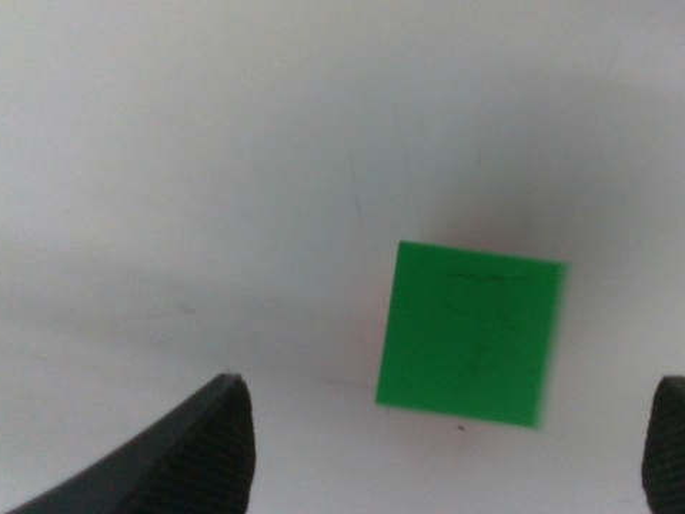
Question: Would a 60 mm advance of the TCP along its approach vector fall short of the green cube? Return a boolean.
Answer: true

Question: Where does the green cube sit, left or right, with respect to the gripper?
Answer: right

